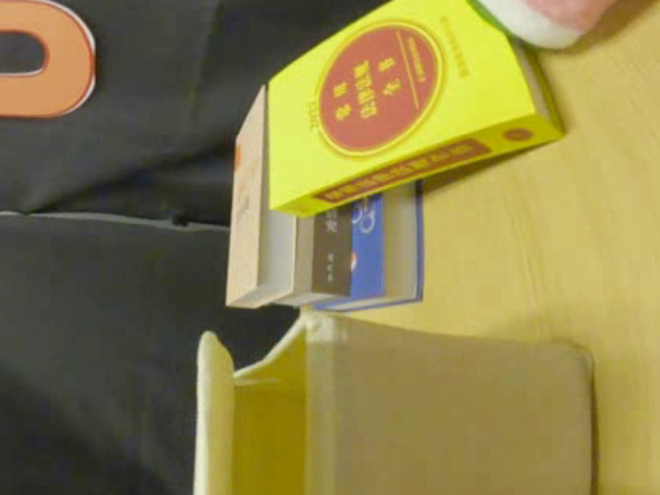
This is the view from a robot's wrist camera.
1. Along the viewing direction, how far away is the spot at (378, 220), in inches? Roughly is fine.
17in
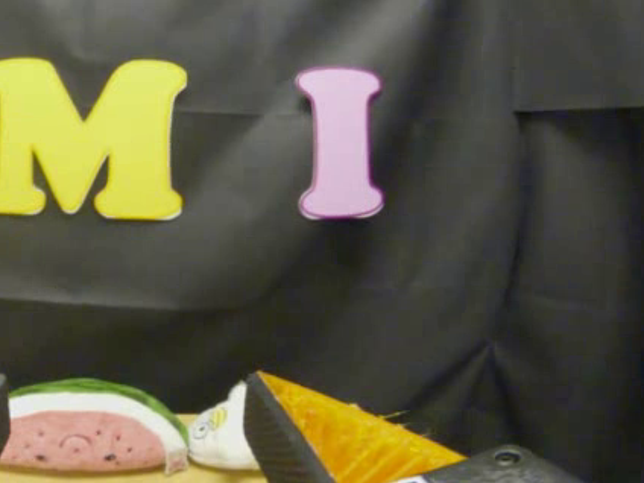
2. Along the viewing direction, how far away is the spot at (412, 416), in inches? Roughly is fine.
42in
